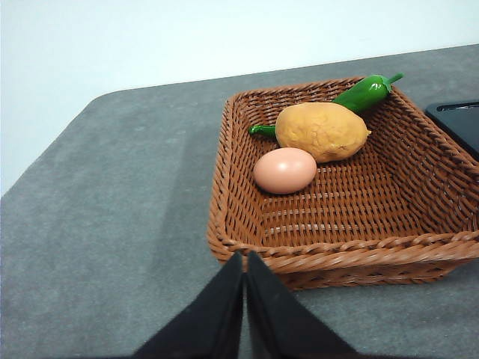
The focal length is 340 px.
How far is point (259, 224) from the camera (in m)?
0.293
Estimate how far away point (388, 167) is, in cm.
34.4
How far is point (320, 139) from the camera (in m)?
0.332
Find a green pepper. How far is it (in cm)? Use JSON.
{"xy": [373, 89], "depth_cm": 36.9}
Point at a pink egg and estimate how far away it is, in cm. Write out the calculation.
Location: (285, 170)
Opposite edges: (253, 170), (316, 170)
Size in pixels = 316 − 253 = 63 px
Physical size ≈ 5.9 cm
Depth = focal length × physical size / size in pixels = 340 × 5.9 / 63 = 31.8 cm
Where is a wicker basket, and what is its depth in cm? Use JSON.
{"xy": [388, 215], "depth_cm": 29.0}
